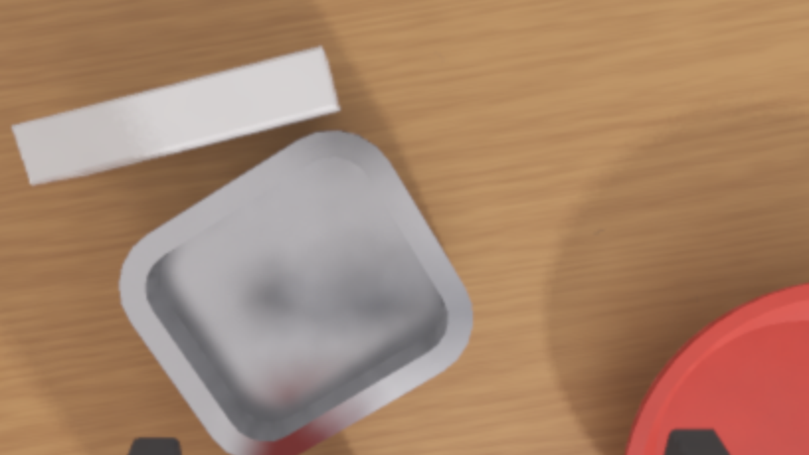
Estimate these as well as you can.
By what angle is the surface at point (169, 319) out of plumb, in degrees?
4 deg

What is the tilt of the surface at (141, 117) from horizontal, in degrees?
0 deg

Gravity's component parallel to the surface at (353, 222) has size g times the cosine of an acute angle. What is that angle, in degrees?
90 deg

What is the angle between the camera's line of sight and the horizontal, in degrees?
81 deg

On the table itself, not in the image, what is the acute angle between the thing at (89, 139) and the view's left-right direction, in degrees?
14 deg

